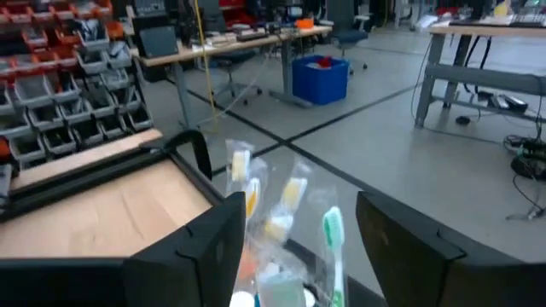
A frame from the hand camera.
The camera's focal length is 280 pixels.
find the forward offset of the toothbrush near (x=333, y=218) from the fingertips along the gripper's pointing direction
For the fingertips to be even with the toothbrush near (x=333, y=218), the arm must advance 8.3 centimetres.

My hand camera: how far up or down to the toothbrush near (x=333, y=218) from my aim?
The vertical component of the toothbrush near (x=333, y=218)'s offset from the gripper axis, in the wrist image, is 6.3 centimetres down.

Should the hand be moved left or right to match up with the toothbrush near (x=333, y=218)?
Relative to my fingers, the toothbrush near (x=333, y=218) is on my right.

